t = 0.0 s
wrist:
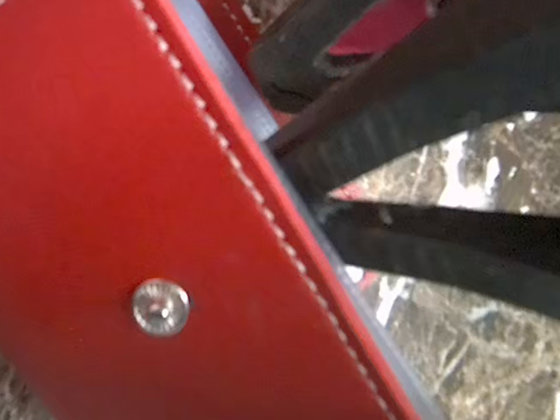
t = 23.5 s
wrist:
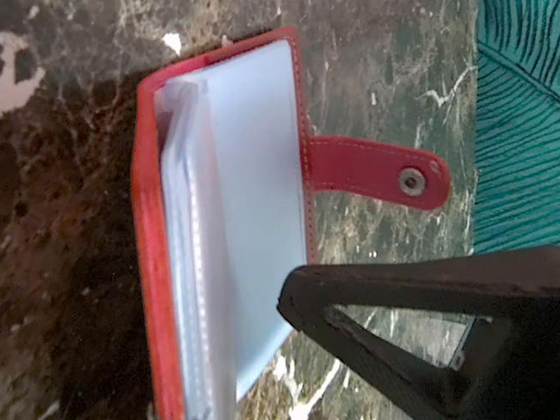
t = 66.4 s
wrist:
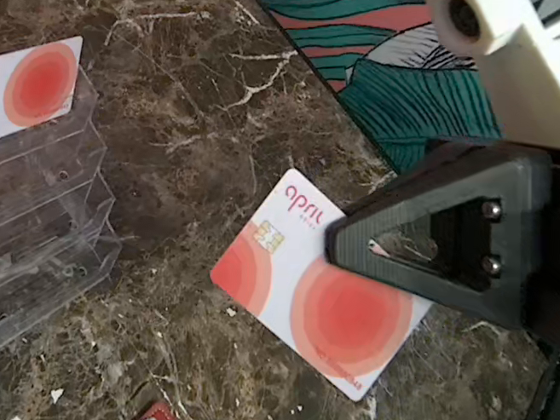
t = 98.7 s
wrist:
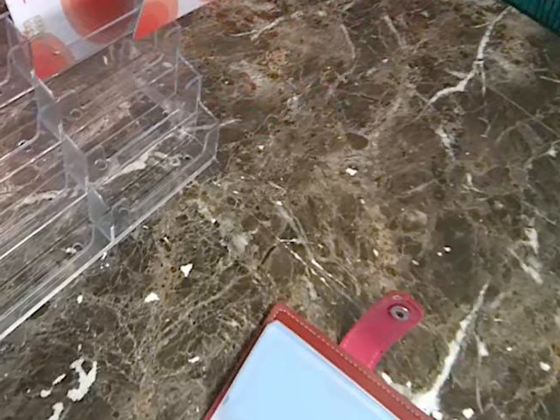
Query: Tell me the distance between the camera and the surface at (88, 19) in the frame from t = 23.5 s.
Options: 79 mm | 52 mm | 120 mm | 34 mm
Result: 120 mm
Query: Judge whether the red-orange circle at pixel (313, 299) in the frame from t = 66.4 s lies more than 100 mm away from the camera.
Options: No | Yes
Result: Yes
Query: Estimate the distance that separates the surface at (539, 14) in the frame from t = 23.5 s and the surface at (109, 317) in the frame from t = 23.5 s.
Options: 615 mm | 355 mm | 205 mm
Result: 615 mm
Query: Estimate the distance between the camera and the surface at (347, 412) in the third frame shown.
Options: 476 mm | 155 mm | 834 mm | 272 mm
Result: 476 mm
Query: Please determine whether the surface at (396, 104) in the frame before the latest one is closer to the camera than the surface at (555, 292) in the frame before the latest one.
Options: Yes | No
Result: No
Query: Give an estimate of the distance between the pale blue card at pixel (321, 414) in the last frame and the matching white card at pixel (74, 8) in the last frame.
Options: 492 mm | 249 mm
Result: 249 mm
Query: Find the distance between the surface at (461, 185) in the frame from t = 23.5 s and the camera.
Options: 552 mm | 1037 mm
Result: 552 mm
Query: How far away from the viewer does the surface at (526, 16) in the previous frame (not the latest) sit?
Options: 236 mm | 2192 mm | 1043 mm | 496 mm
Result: 236 mm
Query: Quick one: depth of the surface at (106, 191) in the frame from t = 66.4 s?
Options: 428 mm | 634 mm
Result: 428 mm
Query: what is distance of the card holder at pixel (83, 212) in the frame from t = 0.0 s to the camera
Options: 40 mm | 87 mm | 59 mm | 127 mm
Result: 87 mm
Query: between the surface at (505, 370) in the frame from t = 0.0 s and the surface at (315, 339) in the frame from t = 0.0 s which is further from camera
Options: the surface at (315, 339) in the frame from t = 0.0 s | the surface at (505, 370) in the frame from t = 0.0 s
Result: the surface at (505, 370) in the frame from t = 0.0 s
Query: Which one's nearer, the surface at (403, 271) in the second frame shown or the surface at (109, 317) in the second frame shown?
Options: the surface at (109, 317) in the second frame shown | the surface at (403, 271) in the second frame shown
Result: the surface at (109, 317) in the second frame shown
